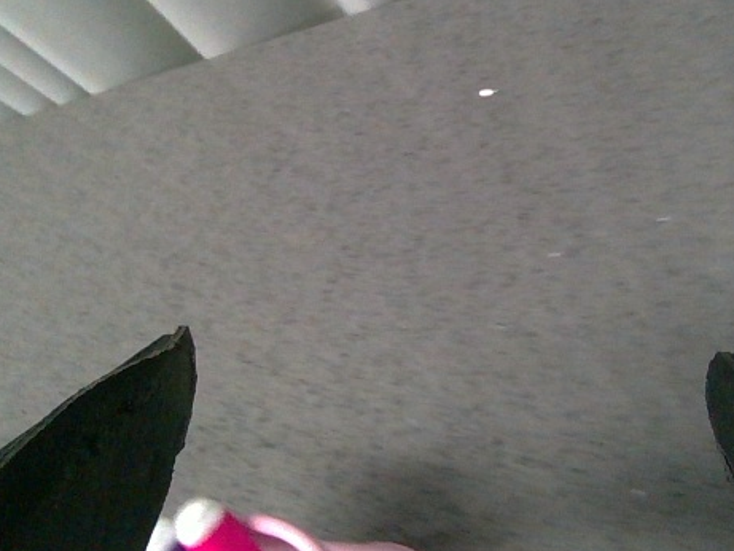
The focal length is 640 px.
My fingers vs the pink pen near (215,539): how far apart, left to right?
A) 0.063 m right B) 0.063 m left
B
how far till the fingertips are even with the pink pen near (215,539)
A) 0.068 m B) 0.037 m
B
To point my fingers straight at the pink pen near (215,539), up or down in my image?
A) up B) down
B
